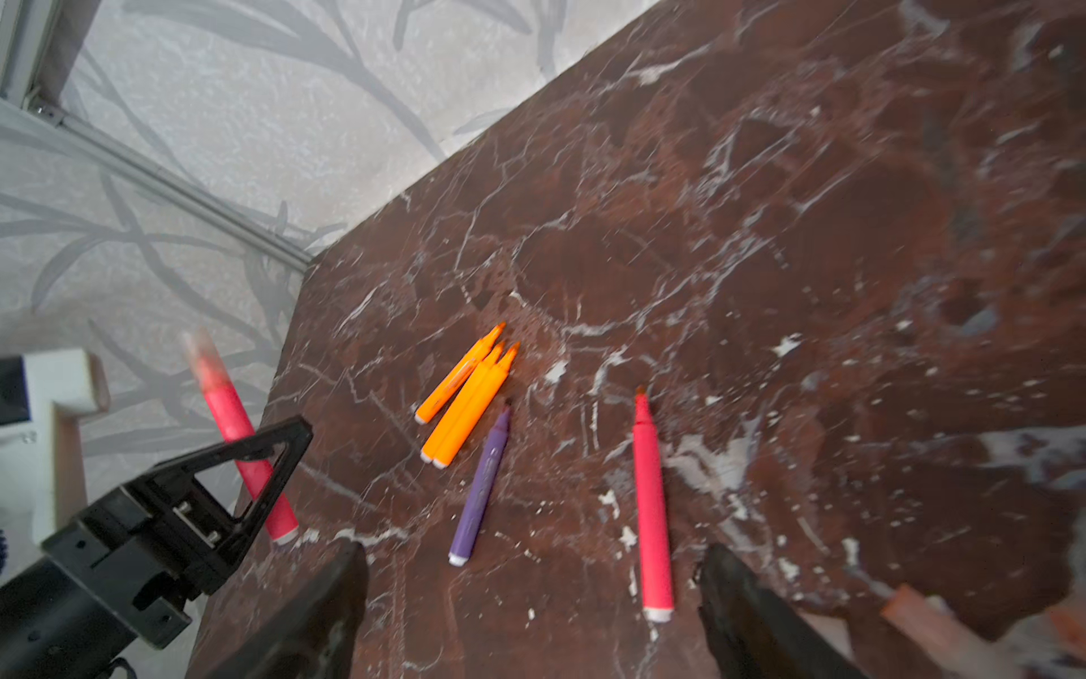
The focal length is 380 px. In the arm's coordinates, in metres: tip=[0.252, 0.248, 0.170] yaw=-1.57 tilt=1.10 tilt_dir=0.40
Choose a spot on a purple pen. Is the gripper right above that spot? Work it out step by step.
Purple pen: pixel (482, 488)
Going straight down, the gripper lands at: (702, 562)
Error right in the image: about -0.150 m
Error up in the image: about 0.048 m
Image right, in the arm's axes = (cos(yaw), sin(yaw)) = (cos(-1.57), sin(-1.57)) = (0.001, -1.000)
Image up, in the arm's axes = (-sin(yaw), cos(yaw)) = (1.000, 0.001)
Move = error right * image right + error up * image up = -0.150 * (0.001, -1.000) + 0.048 * (1.000, 0.001) = (0.048, 0.150) m
New position = tip + move = (0.252, 0.248) + (0.048, 0.150) = (0.300, 0.398) m
Length of the move = sqrt(0.048^2 + 0.150^2) = 0.157 m
Lined up (within 0.02 m)? 0.157 >= 0.02, so no
